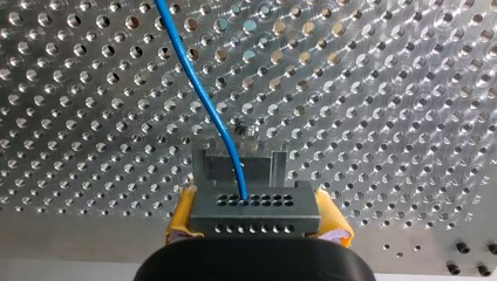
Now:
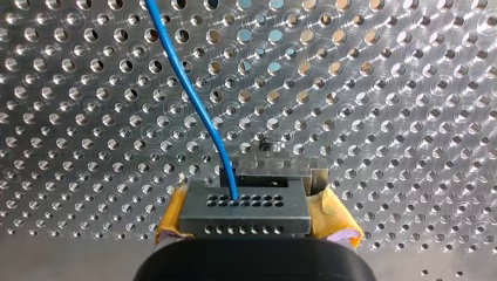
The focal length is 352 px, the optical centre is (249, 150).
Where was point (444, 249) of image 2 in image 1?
[404, 226]
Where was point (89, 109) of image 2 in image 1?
[73, 91]
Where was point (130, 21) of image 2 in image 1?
[112, 8]
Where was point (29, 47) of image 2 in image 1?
[14, 31]
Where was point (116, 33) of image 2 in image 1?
[98, 19]
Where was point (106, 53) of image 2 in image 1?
[88, 38]
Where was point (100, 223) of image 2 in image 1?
[84, 200]
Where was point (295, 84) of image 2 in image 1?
[269, 72]
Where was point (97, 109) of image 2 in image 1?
[81, 92]
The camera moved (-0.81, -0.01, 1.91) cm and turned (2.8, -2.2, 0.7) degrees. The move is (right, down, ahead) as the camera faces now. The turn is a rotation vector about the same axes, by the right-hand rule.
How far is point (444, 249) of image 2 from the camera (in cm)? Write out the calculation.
In image 1: (404, 226)
Lens distortion: small
With the camera's turn undone = (404, 226) rotated by (-2.8, 2.2, -0.7) degrees = (423, 244)
Shift in x = 423 - 444 = -21 px
Pixels from centre = 423 - 249 = 174 px
Depth = (focal length * move right - pixels from centre * move ahead) / shift = (352 * (-0.81) - 174 * 1.91) / (-21) = (-285.12 - 332.34) / (-21) = -617.46 / (-21) = 29.4 cm
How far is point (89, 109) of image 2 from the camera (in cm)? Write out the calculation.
In image 1: (73, 91)
Lens distortion: small
With the camera's turn undone = (73, 91) rotated by (-2.8, 2.2, -0.7) degrees = (90, 111)
Shift in y = 111 - 109 = 2 px, too small to triangulate
Depth by eye ≈ 25.8 cm
